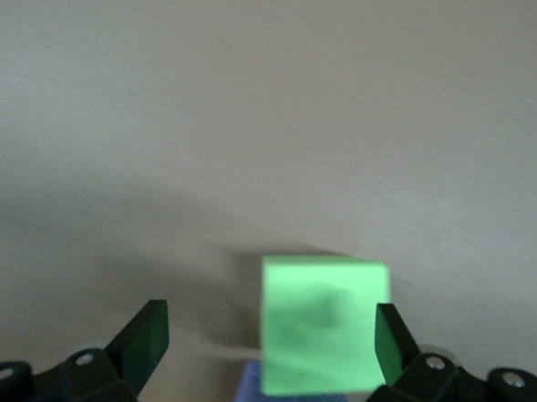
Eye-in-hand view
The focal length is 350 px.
With respect to the fingers, the green block @ column 321, row 299 is located on the right.
The depth at the green block @ column 321, row 299 is 18 cm.
